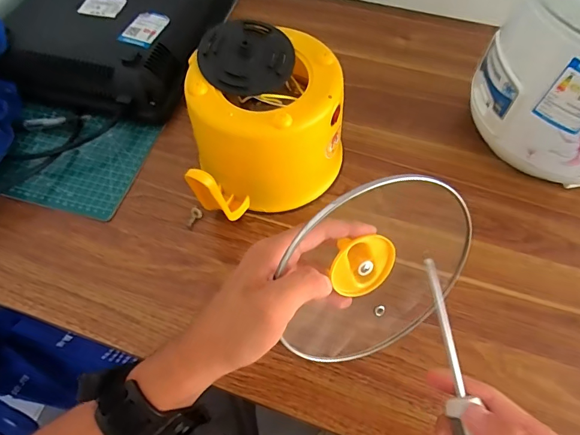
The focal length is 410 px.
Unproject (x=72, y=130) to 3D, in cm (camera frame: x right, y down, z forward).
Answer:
(-27.0, -10.8, 50.5)

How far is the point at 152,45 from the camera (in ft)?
1.675

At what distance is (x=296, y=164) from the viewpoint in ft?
1.331

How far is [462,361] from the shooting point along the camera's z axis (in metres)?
0.374

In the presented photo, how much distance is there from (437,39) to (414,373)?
1.533ft

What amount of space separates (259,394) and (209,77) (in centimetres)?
29.9

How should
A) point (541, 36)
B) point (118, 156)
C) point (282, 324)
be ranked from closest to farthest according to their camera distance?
1. point (282, 324)
2. point (541, 36)
3. point (118, 156)

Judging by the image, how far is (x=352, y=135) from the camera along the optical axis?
1.655 ft

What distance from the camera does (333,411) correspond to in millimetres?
353

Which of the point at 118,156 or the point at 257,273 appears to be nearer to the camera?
the point at 257,273

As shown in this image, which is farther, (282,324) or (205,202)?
(205,202)

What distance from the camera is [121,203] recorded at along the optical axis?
0.465m

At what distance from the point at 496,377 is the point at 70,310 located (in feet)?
1.351

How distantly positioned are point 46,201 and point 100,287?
0.446 ft

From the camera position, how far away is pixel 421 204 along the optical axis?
0.430 metres

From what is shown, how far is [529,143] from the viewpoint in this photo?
16.75 inches

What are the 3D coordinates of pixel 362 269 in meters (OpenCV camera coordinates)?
(0.054, 0.039, 0.304)

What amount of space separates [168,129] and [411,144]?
302 mm

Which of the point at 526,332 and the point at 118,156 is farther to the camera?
the point at 118,156

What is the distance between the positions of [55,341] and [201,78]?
68.3 centimetres

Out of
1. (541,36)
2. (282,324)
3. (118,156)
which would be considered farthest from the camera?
(118,156)

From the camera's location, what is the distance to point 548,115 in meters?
0.392

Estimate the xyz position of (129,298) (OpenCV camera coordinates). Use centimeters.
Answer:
(-16.1, 8.1, 40.9)
